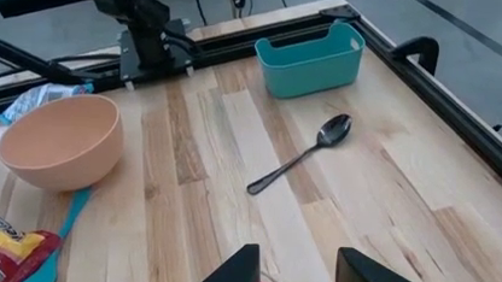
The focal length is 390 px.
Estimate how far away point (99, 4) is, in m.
0.593
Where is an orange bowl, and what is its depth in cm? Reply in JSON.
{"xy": [60, 147], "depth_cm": 54.1}
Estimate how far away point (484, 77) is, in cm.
207.4
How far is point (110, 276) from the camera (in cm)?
40.9
